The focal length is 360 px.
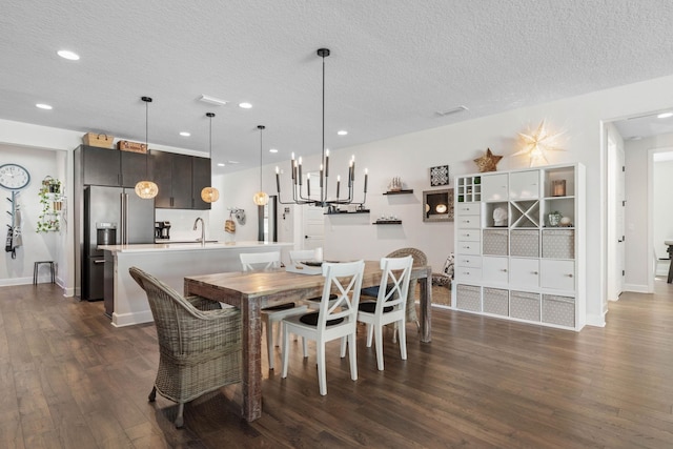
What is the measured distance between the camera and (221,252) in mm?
5020

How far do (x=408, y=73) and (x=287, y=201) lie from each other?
4949 millimetres

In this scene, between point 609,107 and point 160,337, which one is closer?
point 160,337

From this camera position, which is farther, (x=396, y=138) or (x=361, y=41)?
(x=396, y=138)

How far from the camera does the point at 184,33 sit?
2.80m

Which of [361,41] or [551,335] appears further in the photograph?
[551,335]

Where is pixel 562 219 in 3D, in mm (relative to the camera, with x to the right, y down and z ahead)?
(2576, -60, 4141)

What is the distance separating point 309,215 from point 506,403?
6.14 m

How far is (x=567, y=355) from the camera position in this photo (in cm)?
320

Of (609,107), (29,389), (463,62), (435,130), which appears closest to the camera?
(29,389)

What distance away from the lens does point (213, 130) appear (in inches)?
223

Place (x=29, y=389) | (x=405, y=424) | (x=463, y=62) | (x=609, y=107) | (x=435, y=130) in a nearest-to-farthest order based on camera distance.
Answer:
(x=405, y=424), (x=29, y=389), (x=463, y=62), (x=609, y=107), (x=435, y=130)

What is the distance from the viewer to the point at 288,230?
8.09m

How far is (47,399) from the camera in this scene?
7.88 feet

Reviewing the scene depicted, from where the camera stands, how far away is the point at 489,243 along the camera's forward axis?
4617mm

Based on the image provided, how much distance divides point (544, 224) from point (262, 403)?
144 inches

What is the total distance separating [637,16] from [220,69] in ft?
11.1

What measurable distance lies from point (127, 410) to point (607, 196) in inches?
217

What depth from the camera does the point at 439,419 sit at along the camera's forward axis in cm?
217

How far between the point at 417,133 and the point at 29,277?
25.7 ft

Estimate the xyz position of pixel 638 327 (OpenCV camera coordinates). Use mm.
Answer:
(3384, 1153, 4059)

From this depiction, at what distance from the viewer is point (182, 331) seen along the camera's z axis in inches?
84.9

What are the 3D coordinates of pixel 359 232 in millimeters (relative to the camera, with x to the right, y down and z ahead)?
(416, 155, 6672)
